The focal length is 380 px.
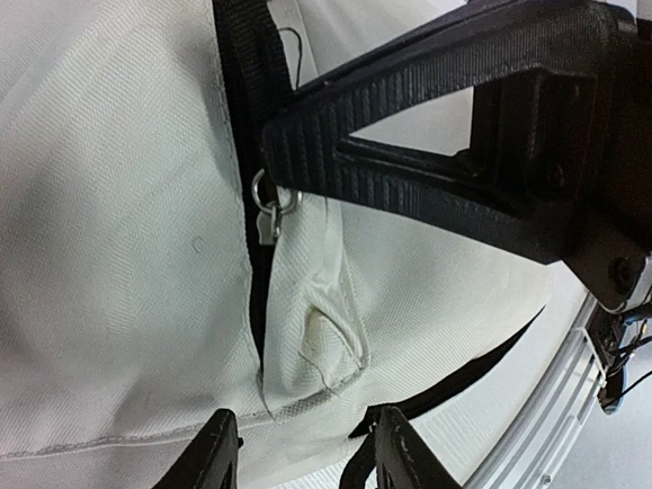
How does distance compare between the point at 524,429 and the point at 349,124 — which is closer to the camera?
the point at 349,124

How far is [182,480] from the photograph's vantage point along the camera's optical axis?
60 millimetres

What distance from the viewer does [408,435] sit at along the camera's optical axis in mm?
79

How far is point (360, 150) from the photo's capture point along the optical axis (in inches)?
3.39

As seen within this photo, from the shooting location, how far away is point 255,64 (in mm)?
75

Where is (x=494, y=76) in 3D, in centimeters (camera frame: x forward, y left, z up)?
(6.4, -3.3, 3.2)

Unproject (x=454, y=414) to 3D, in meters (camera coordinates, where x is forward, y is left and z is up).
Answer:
(0.310, -0.116, -0.153)

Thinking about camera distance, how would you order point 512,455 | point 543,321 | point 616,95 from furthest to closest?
1. point 543,321
2. point 512,455
3. point 616,95

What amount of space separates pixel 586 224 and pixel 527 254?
0.017 metres

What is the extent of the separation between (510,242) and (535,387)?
1.189 ft

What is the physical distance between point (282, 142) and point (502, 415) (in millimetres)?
367

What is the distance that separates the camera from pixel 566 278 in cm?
42.8

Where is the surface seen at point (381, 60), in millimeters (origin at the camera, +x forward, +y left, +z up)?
(78, -13, 41)

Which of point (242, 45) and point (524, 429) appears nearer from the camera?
point (242, 45)

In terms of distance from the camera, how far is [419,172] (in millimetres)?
91

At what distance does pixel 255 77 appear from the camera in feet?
0.249

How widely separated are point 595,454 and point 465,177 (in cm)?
50.8

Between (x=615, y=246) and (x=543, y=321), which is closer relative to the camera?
(x=615, y=246)

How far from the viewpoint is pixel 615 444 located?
0.387 meters

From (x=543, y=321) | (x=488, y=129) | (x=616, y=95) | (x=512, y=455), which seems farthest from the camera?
(x=543, y=321)

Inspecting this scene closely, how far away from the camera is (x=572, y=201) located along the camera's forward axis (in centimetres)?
7.8

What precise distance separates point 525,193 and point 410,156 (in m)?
0.031
